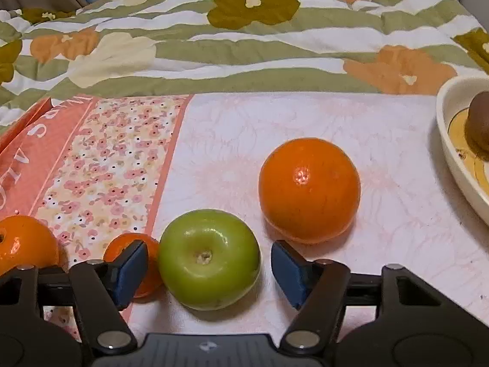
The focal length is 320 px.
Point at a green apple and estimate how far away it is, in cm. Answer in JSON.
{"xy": [208, 248], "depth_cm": 14.9}
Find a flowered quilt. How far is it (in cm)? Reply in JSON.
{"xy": [387, 31], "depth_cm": 64.8}
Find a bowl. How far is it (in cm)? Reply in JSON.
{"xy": [482, 172], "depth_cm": 18.5}
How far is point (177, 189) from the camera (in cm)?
23.5
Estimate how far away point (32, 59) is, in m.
0.820
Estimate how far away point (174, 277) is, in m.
0.148
